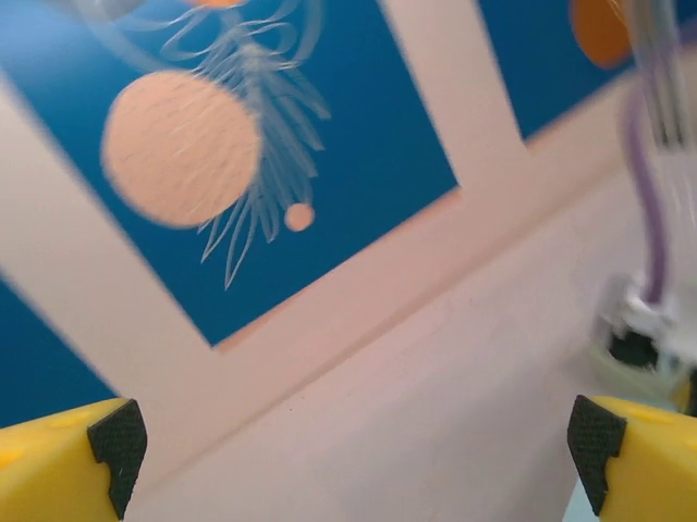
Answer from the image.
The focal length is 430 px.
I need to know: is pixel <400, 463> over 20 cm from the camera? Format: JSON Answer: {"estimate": true}
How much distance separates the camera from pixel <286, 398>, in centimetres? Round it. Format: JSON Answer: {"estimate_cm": 61}
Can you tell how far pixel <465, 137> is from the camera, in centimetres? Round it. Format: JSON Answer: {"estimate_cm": 62}
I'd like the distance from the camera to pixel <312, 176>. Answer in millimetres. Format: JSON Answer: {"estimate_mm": 559}
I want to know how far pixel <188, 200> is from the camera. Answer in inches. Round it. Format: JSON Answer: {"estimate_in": 20}
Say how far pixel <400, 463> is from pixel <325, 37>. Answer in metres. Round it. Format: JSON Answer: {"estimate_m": 0.50}
